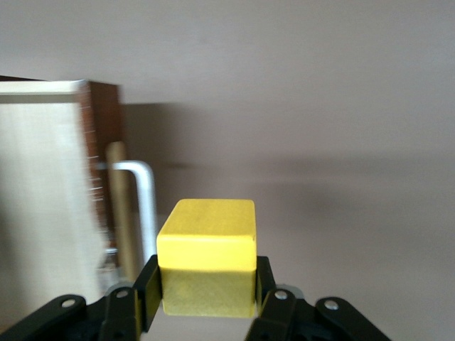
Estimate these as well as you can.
Input: Confirm or deny: the yellow block at (206, 241) is wider than 0.062 meters.
A: No
B: Yes
Output: A
